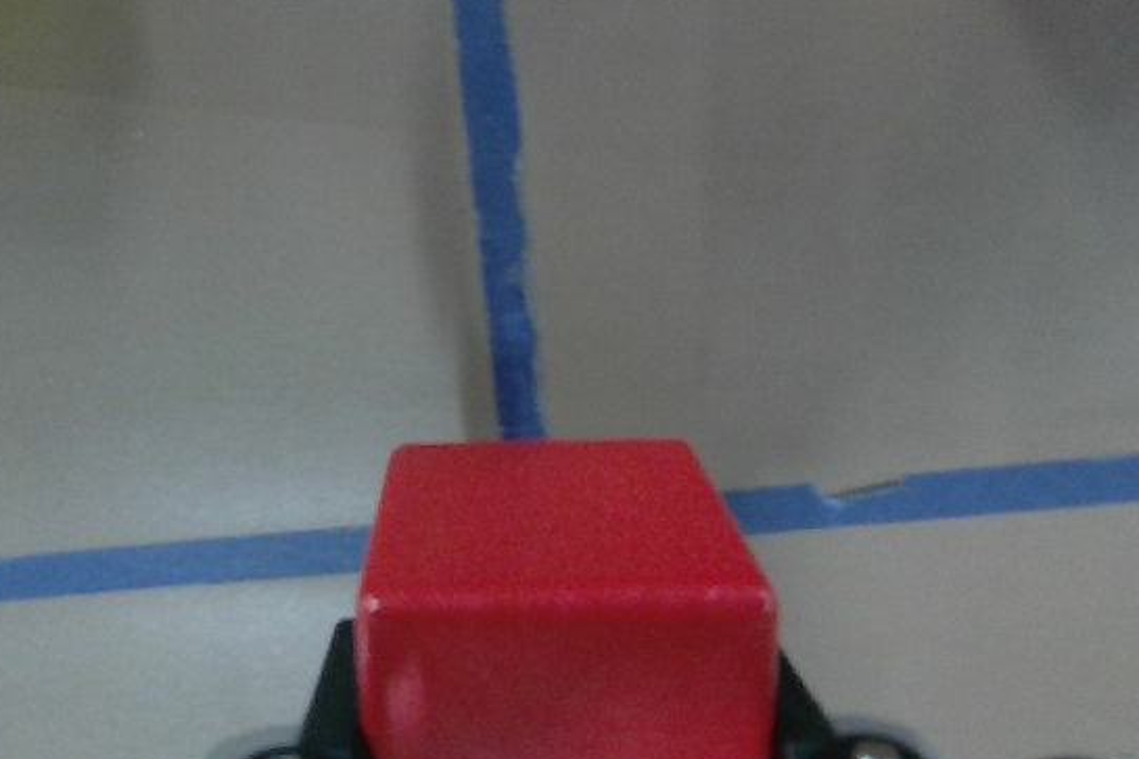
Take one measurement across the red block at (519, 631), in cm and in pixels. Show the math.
Physical span ≈ 4.9 cm
Edge pixels: (358, 631), (774, 631)
Span in pixels = 774 - 358 = 416 px
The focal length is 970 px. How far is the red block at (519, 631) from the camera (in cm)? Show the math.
Distance from the camera = focal length * physical span / span in pixels = 970 * 4.9 / 416 = 11.4 cm
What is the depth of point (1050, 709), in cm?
20.8
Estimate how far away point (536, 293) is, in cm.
19.2
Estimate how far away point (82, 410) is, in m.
0.204
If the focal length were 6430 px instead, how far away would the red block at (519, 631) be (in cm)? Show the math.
Distance from the camera = focal length * physical span / span in pixels = 6430 * 4.9 / 416 = 75.7 cm
